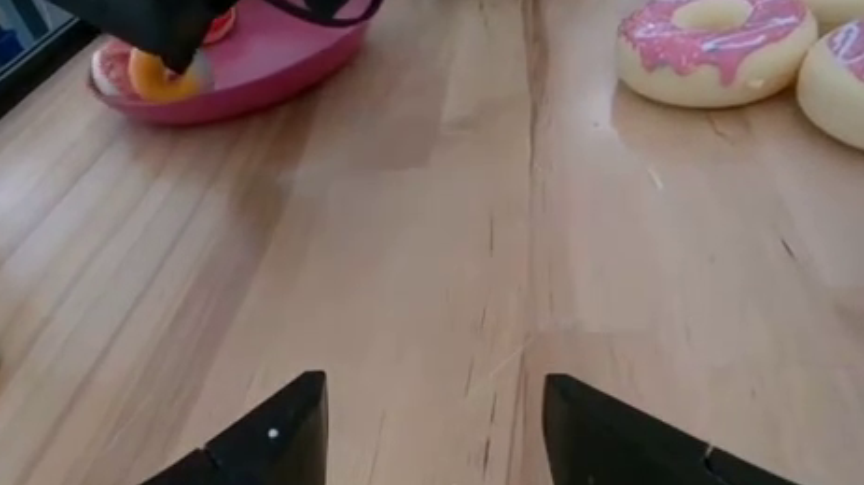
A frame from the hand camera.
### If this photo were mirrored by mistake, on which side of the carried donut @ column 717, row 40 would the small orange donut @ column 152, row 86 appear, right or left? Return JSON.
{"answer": "right"}

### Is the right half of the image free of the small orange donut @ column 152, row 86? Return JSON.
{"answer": "yes"}

